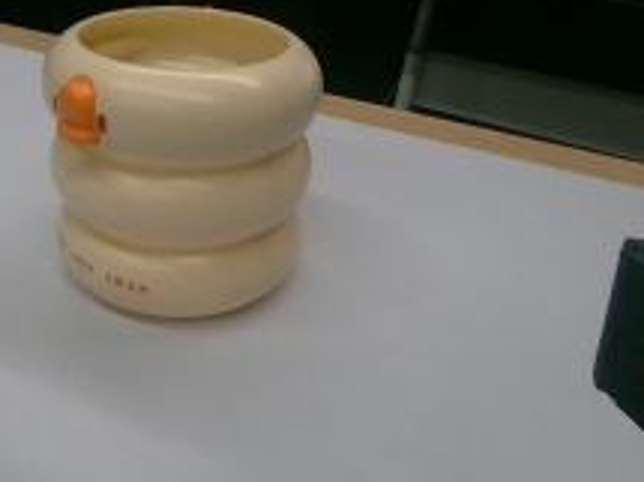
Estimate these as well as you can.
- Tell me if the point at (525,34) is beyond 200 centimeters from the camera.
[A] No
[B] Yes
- A
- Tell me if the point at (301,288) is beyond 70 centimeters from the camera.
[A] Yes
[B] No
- B
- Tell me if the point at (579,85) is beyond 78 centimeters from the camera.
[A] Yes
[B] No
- A
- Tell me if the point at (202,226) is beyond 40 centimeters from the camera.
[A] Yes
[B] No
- B
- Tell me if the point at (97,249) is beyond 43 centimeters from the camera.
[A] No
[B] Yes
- A
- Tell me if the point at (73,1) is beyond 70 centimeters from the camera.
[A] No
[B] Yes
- B
